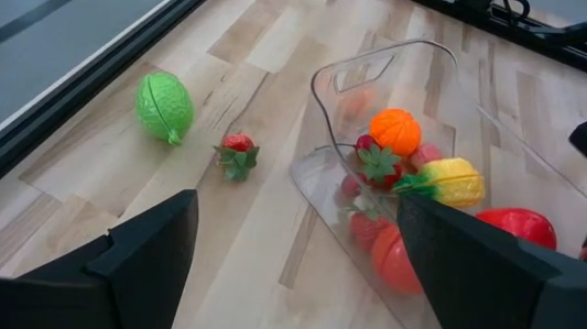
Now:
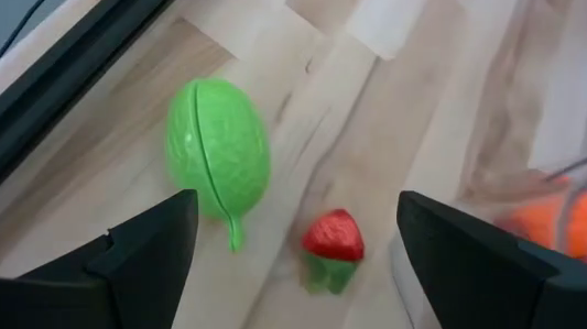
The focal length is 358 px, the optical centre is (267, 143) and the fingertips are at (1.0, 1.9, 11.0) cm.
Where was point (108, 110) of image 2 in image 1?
[105, 105]
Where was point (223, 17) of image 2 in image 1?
[170, 60]
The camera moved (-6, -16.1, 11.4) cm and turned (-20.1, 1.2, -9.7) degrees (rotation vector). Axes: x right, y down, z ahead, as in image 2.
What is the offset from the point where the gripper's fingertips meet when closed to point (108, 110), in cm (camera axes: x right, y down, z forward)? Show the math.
Match in image 1: (105, 105)
Lens distortion: small
Corrected for the turn = (105, 105) rotated by (20.1, -1.2, 9.7) degrees = (97, -66)
Disparity in y = -66 − 110 = -176 px
Pixels from centre = -66 − 143 = -209 px
Depth = (focal length × move down − pixels from centre × move ahead) / disparity = (358 × (-16.1) − (-209) × 11.4) / (-176) = (-5763.8 − (-2382.6)) / (-176) = -3381.2 / (-176) = 19.2 cm
Right of the camera = (x − centre x) × depth / focal length = (108 − 267) × 19.2 / 358 = -8.5 cm
Down from the camera = (y − centre y) × depth / focal length = (110 − 143) × 19.2 / 358 = -1.8 cm
From the fingertips = (right, down, depth) − fingertips = (-8.5, -1.8, 19.2) − (1.0, 1.9, 11.0) = (-9.5, -3.7, 8.2) cm
Would the fingertips close on that exact spot? no
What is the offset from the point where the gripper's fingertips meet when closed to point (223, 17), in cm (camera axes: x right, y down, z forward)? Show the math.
Match in image 1: (170, 60)
Lens distortion: small
Corrected for the turn = (170, 60) rotated by (20.1, -1.2, 9.7) degrees = (174, -112)
Disparity in y = -112 − 17 = -129 px
Pixels from centre = -112 − 143 = -255 px
Depth = (focal length × move down − pixels from centre × move ahead) / disparity = (358 × (-16.1) − (-255) × 11.4) / (-129) = (-5763.8 − (-2907)) / (-129) = -2856.8 / (-129) = 22.1 cm
Right of the camera = (x − centre x) × depth / focal length = (223 − 267) × 22.1 / 358 = -2.7 cm
Down from the camera = (y − centre y) × depth / focal length = (17 − 143) × 22.1 / 358 = -7.8 cm
From the fingertips = (right, down, depth) − fingertips = (-2.7, -7.8, 22.1) − (1.0, 1.9, 11.0) = (-3.7, -9.7, 11.1) cm
Would the fingertips close on that exact spot? no
